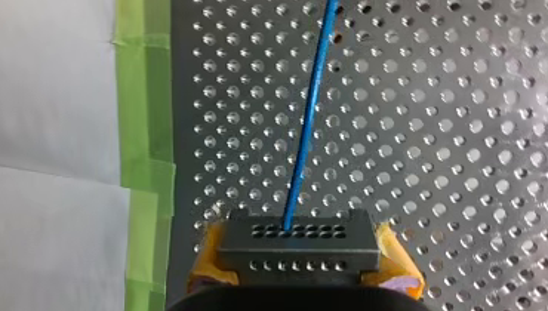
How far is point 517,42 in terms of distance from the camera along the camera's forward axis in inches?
11.56

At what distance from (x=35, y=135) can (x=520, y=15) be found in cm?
40.9

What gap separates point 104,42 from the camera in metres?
0.387

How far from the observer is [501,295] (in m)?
0.308

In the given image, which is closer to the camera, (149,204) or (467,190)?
(467,190)

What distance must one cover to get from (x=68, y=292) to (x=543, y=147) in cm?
42.2

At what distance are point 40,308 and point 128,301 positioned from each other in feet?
0.367

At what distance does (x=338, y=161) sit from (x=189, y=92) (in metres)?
0.134

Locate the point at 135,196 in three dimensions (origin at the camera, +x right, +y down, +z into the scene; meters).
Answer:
(-0.120, 0.035, 0.391)

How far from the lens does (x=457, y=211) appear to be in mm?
313

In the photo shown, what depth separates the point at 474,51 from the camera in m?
0.302

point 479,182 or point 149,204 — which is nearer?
point 479,182

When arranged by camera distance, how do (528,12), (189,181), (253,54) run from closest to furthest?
1. (528,12)
2. (253,54)
3. (189,181)

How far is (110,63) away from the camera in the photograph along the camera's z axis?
38.7 centimetres

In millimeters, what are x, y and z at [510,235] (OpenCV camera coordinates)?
(164, 56, 303)

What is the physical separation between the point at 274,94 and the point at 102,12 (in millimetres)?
165

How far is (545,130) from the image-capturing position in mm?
293

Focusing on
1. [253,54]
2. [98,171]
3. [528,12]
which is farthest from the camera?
[98,171]

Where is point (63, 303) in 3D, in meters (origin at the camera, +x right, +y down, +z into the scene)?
(-0.203, 0.142, 0.434)

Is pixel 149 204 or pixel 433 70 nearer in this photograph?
pixel 433 70

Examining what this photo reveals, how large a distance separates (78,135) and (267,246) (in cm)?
33.8

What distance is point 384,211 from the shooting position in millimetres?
328

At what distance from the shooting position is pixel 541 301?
30.0cm
